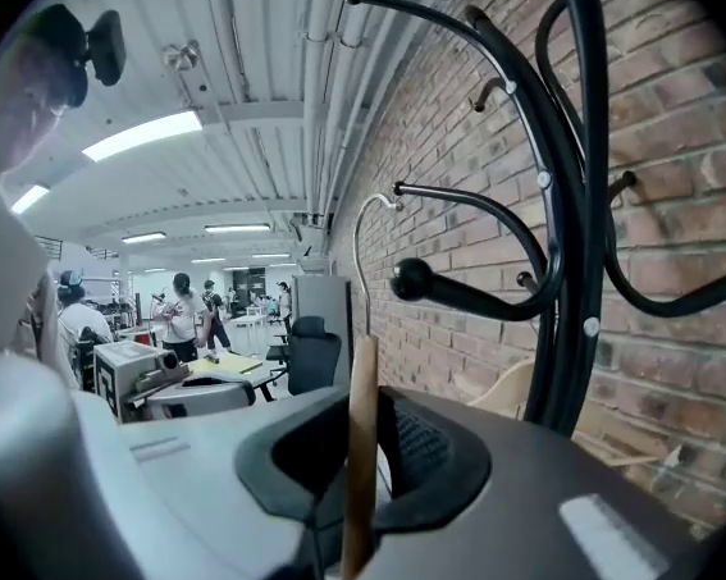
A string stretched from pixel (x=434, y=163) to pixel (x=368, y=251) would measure 80.6 cm.
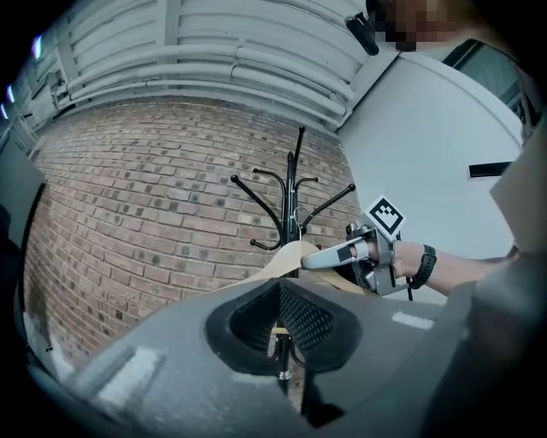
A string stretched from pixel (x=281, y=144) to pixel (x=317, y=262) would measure 84.0 cm.
